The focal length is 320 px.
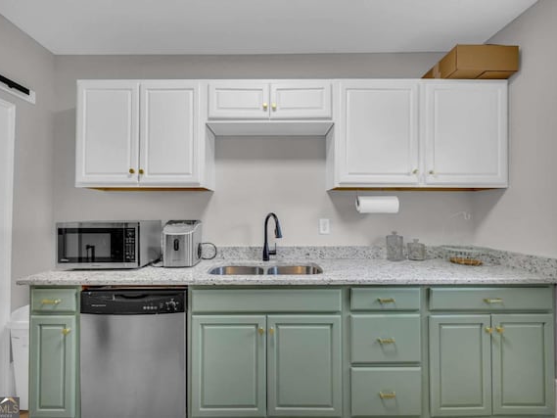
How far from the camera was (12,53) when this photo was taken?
2099mm

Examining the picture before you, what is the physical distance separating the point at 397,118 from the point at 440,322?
1.29 metres

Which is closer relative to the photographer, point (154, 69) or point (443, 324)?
point (443, 324)

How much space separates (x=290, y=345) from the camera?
182 centimetres

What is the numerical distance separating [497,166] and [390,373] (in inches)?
59.0

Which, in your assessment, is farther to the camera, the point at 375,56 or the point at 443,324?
the point at 375,56

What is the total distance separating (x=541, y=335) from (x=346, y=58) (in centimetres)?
221

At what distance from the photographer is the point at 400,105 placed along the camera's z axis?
2190mm

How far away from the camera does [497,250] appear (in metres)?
2.29

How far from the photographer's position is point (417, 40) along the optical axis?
7.84 feet

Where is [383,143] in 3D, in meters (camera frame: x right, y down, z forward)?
(0.70, -0.44, 2.19)

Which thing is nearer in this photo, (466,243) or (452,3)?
(452,3)

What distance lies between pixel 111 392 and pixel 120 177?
4.21 ft

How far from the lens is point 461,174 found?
220cm

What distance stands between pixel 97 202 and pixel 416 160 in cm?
238

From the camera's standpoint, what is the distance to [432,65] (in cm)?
257

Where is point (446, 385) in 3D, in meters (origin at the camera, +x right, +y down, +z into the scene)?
(0.94, 0.98, 1.84)

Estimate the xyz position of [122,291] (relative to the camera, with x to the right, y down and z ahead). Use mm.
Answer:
(-878, 463, 1809)

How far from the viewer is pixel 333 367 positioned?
1824 millimetres

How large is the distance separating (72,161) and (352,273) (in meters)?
2.27

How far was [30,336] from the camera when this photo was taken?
178cm
